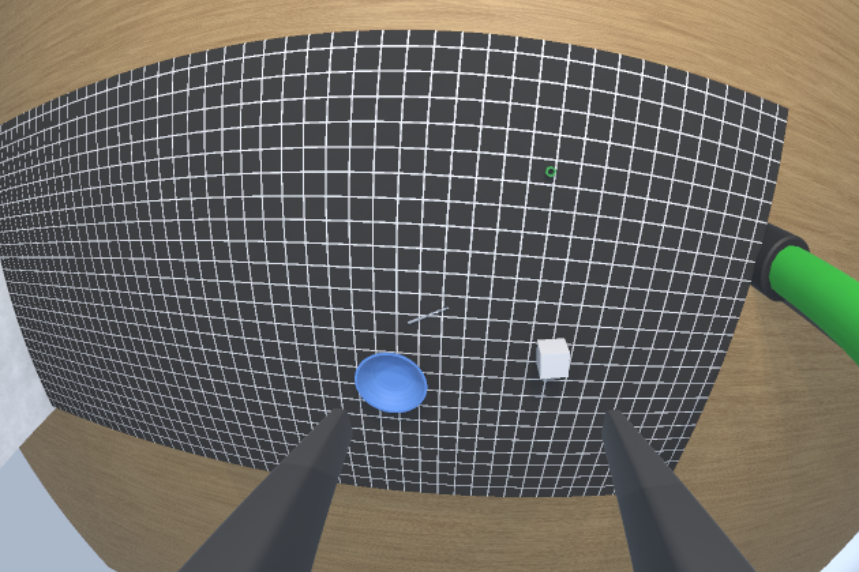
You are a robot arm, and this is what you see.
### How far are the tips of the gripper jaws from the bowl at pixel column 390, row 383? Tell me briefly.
About 362 mm.

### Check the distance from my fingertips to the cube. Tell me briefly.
307 mm in a straight line.

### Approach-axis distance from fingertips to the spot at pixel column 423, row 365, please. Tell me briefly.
293 mm in the pointing direction.

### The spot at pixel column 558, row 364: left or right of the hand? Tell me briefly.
Right, that's it.

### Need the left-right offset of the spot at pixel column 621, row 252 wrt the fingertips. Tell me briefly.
Best guess: 146 mm to the right.

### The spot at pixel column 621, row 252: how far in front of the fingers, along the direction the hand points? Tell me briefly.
299 mm along the approach axis.

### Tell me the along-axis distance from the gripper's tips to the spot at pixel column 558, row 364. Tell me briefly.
Around 266 mm forward.

